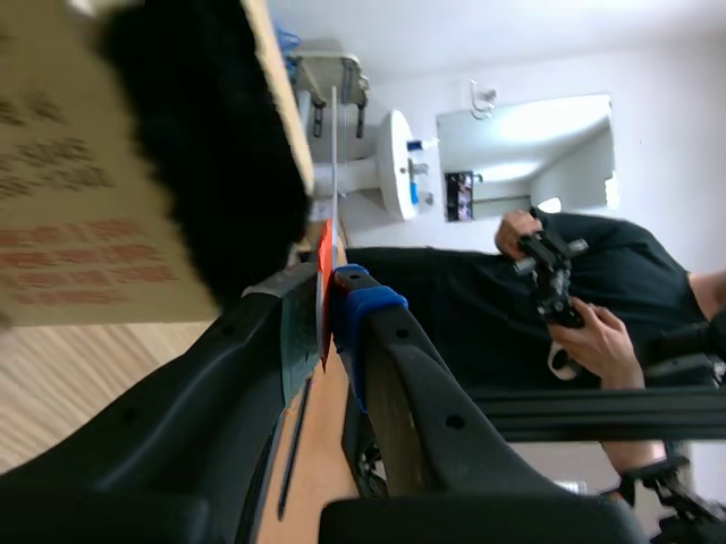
Seen from the camera, pixel <45, 345> lies at a depth of 0.19 meters.
The camera sees pixel <515, 110> at a depth of 2.29 meters.
The distance from the camera to pixel <436, 162> comes out to 2.37 meters.
Pixel <472, 196> appears at a camera distance of 2.46 meters.
Seen from the camera, pixel <427, 428> lies at a depth of 0.06 meters.
Between pixel <683, 184> and pixel <162, 257>, the one more in the foreground is pixel <162, 257>.
